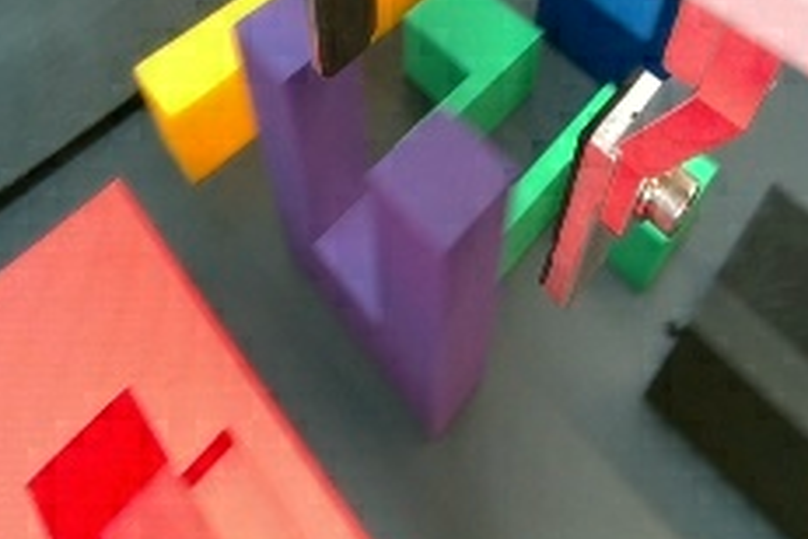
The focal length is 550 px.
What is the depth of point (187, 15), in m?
0.317
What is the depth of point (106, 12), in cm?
29.3
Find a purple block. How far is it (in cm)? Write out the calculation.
Pixel: (316, 148)
Endpoints: (262, 132), (361, 111)
Size in the image = √((361 − 262)² + (132 − 111)²) = 101 px
True size ≈ 3.7 cm
Depth = focal length × true size / size in the image = 550 × 3.7 / 101 = 20.1 cm
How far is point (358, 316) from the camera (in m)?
0.223
